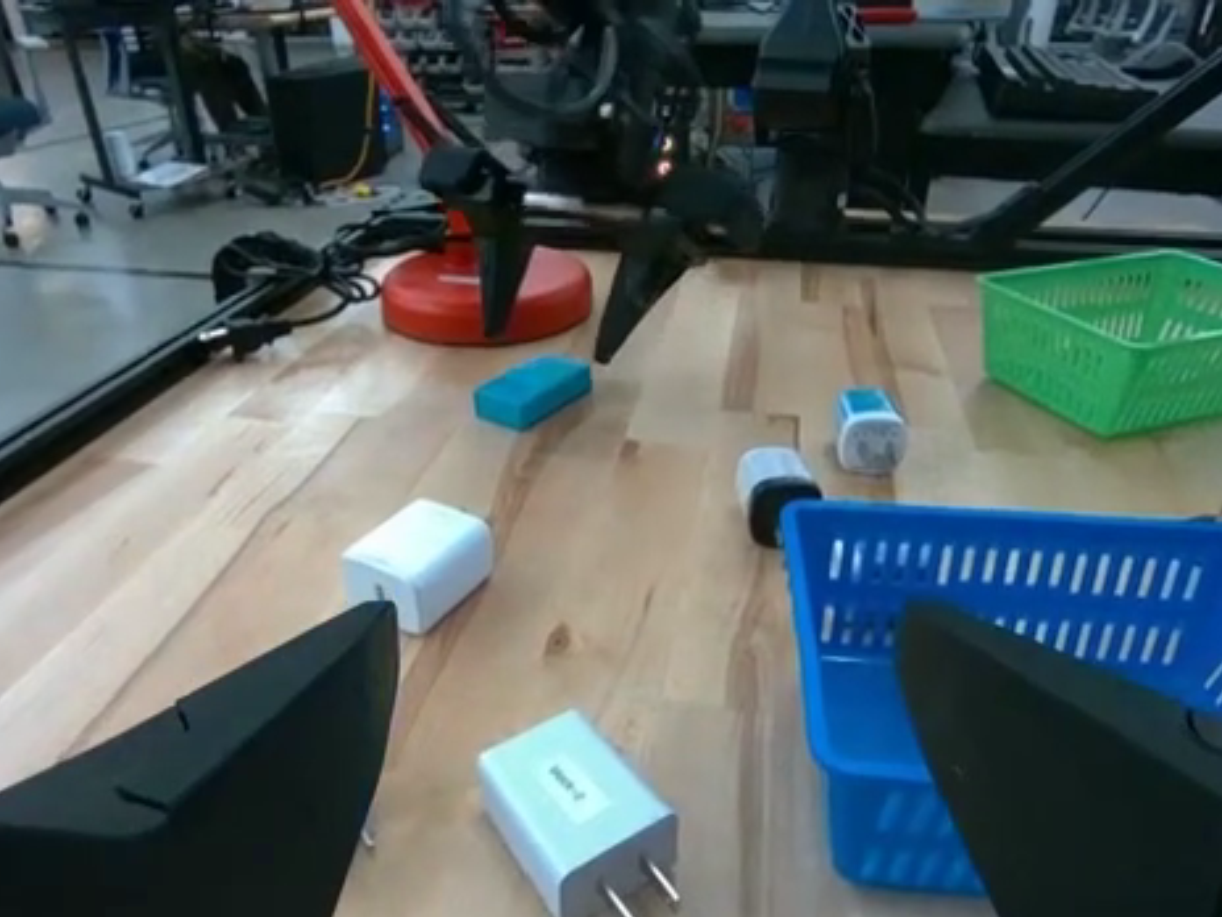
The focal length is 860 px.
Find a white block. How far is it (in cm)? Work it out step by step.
Pixel: (417, 559)
Edge pixels: (382, 524), (454, 604)
Apparent size = √((454 - 382)² + (604 - 524)²) = 108 px
Actual size ≈ 4.0 cm
Depth = focal length × actual size / apparent size = 860 × 4.0 / 108 = 31.9 cm
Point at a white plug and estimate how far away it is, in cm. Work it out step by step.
Pixel: (575, 815)
Edge pixels: (525, 732), (632, 892)
Apparent size = √((632 - 525)² + (892 - 732)²) = 192 px
Actual size ≈ 5.0 cm
Depth = focal length × actual size / apparent size = 860 × 5.0 / 192 = 22.4 cm
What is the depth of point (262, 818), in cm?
7.0
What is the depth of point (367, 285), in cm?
59.0
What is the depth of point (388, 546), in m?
0.309
